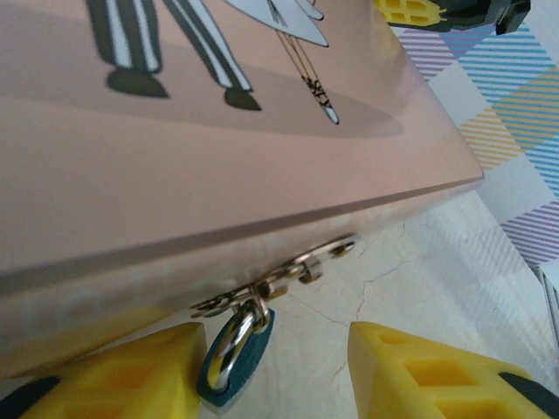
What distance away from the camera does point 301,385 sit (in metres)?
0.136

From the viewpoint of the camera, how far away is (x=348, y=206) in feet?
0.236

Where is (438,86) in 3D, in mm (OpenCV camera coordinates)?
(264, -200, 550)

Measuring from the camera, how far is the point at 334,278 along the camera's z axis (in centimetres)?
18.3

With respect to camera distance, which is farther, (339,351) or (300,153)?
(339,351)

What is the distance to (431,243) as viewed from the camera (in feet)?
0.973

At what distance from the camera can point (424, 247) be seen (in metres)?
0.282

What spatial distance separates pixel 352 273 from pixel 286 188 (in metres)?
0.147

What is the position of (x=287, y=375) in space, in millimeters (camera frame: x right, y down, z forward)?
(5, 65, 134)

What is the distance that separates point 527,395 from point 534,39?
1.929 feet

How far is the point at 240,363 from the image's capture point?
0.255 ft

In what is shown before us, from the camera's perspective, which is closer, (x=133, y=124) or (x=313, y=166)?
(x=133, y=124)

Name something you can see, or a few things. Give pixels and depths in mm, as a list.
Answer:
- padlock [233, 361]: 76 mm

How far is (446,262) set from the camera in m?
0.299

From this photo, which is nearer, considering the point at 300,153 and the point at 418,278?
the point at 300,153

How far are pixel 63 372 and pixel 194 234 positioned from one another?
0.045 metres

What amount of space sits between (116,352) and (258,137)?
5.4 cm

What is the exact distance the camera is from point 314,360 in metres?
0.146
